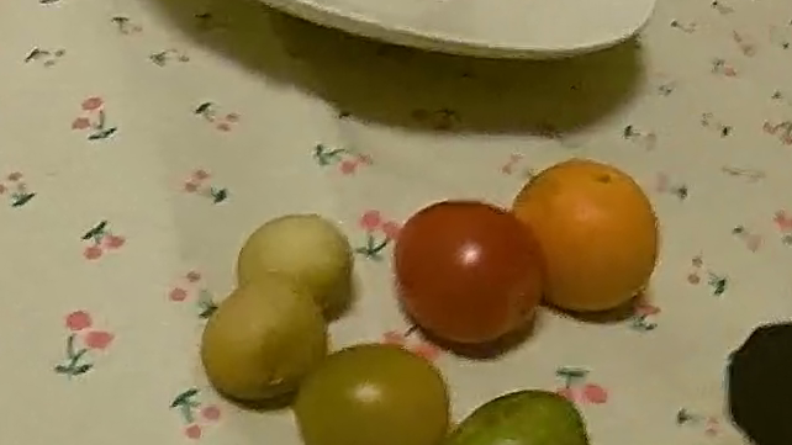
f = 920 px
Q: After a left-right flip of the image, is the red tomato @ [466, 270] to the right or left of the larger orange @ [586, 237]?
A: right
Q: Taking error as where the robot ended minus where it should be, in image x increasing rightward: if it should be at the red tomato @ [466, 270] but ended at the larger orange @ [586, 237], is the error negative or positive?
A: positive
